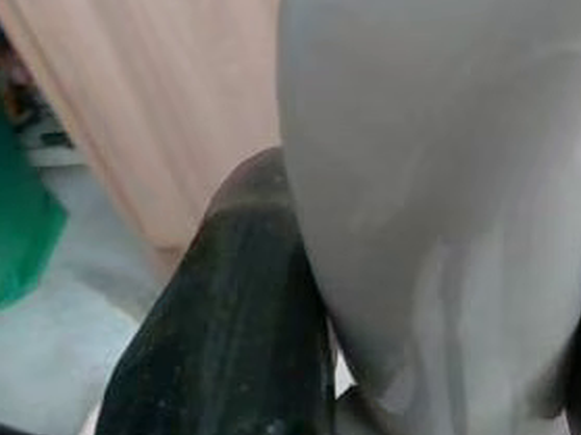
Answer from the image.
Input: How far away from the viewer does the dustpan handle at <473, 75> sit, in millimeters? Use a full sentence.
Output: The distance between the lens and the dustpan handle at <473, 75> is 68 millimeters.
Input: Can you estimate how far the dustpan handle at <473, 75> is from point <119, 180>, in millimeters? Use a full sentence.
Output: The distance from point <119, 180> to the dustpan handle at <473, 75> is 798 millimeters.
Input: Give me the range from the camera to point <119, 180>. Give it in millimeters. Use a full sentence.
Output: The camera is separated from point <119, 180> by 844 millimeters.
